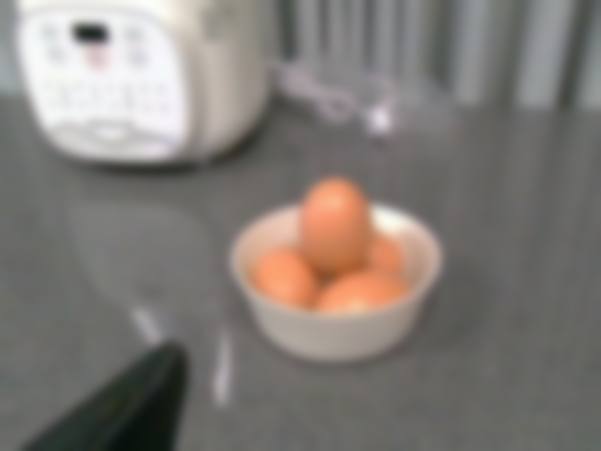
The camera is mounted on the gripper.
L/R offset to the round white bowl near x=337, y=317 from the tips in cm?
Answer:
To line the gripper up with the round white bowl near x=337, y=317, it needs to move 1.4 centimetres left.
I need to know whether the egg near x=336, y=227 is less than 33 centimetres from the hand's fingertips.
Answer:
Yes.
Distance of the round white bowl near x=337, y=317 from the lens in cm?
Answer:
The picture puts the round white bowl near x=337, y=317 at a depth of 25.7 centimetres.
